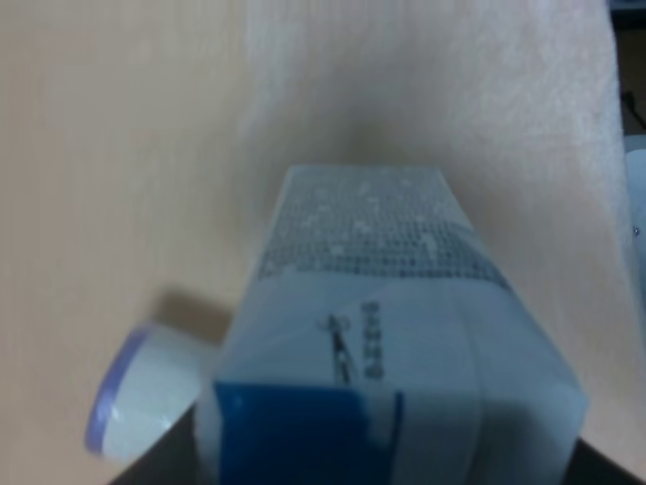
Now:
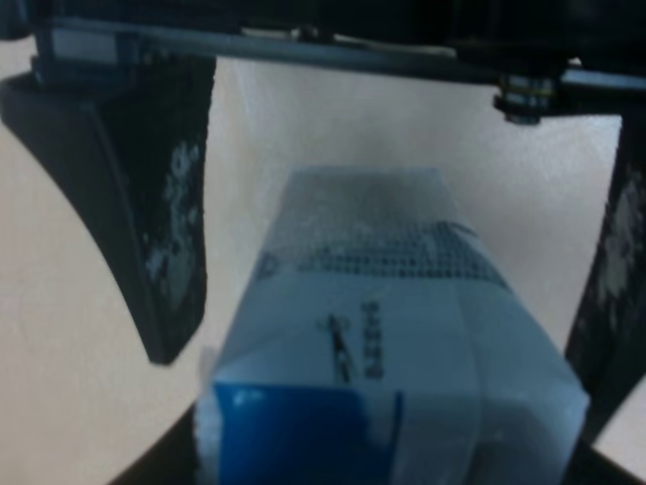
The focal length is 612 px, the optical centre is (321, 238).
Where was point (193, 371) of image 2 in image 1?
[132, 300]
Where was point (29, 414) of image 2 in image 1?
out of view
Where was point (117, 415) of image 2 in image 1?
[42, 328]
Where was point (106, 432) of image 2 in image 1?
[27, 343]
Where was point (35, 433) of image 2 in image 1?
out of view
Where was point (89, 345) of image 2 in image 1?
[26, 250]
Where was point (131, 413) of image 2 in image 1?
[58, 329]
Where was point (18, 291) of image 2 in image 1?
out of view
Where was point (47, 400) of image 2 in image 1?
out of view
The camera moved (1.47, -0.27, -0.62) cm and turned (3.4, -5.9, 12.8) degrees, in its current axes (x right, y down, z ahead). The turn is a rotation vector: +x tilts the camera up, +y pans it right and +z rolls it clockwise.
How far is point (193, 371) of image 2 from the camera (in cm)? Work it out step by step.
In image 1: (132, 300)
Lens distortion: small
Corrected for the turn = (132, 300) rotated by (-3.4, 5.9, -12.8) degrees = (219, 368)
Parallax in x = 219 - 193 = 26 px
Pixels from centre = 219 - 321 = -102 px
Depth = (focal length × move right - pixels from centre × move ahead) / parallax = (612 × 1.47 - (-102) × (-0.62)) / 26 = (899.64 - 63.24) / 26 = 836.4 / 26 = 32.2 cm
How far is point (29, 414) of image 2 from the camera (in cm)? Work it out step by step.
In image 1: out of view, so can't triangulate
Depth ≈ 32.6 cm
